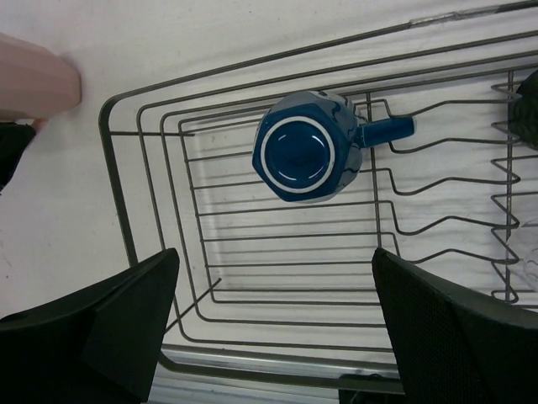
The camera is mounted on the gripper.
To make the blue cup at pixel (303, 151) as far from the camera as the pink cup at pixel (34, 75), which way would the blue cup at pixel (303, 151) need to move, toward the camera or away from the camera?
away from the camera
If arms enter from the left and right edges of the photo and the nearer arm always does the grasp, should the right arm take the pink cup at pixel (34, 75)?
no
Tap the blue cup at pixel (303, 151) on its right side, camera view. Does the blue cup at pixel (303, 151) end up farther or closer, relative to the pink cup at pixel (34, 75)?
closer
